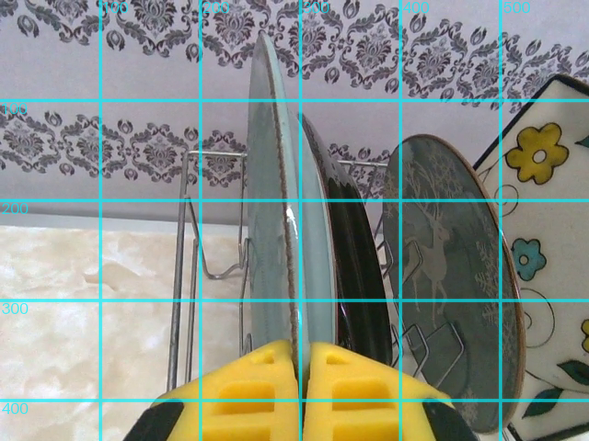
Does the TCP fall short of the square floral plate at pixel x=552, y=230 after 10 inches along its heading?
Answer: No
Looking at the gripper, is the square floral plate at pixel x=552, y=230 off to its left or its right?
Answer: right
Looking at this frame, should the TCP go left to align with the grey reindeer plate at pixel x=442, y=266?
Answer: No
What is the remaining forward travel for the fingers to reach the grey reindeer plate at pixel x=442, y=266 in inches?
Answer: 6.6
